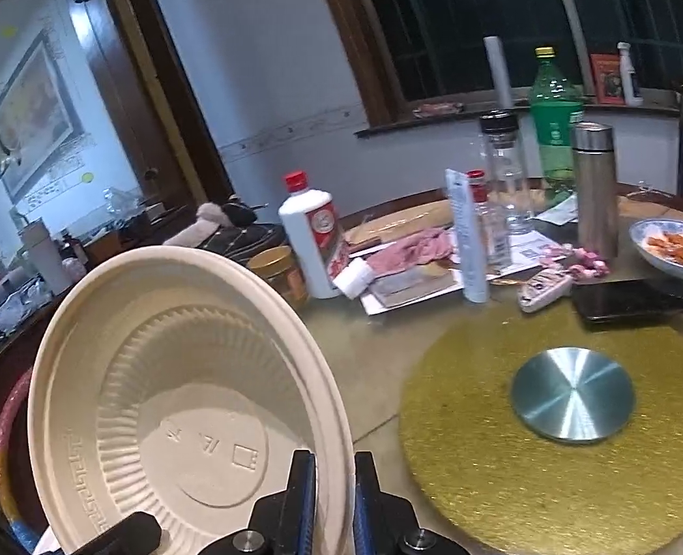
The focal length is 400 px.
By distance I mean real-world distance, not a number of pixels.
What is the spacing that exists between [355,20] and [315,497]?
1.799m

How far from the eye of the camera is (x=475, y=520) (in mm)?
239

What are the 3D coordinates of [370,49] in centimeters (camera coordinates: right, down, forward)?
(12.9, -99.6, 153.2)

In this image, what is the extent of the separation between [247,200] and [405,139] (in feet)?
2.939

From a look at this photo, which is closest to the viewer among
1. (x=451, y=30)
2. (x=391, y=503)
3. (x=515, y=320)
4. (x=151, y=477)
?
(x=391, y=503)

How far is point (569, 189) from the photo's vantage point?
67.2 centimetres

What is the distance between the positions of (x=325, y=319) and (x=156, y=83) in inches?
61.73

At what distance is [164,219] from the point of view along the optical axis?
4.961 feet

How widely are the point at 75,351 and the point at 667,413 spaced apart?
427 mm

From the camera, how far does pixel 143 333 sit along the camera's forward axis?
6.28 inches

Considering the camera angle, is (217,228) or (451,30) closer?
(217,228)

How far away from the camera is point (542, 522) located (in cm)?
21.9

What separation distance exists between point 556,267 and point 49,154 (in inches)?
63.89

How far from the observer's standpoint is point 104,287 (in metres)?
0.141

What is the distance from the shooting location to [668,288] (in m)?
0.377

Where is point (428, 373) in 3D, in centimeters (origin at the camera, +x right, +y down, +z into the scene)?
(9.0, 9.6, 39.7)

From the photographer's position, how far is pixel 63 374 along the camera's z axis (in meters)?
0.142

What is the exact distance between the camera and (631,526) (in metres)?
0.186

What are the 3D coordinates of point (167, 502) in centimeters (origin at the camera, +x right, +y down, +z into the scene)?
(-8.1, 10.0, 15.0)

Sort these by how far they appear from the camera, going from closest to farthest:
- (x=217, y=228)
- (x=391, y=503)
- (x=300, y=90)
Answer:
(x=391, y=503)
(x=217, y=228)
(x=300, y=90)

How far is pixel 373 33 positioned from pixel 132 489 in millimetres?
1846

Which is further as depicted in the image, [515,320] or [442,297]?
[442,297]

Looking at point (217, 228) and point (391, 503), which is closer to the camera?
point (391, 503)
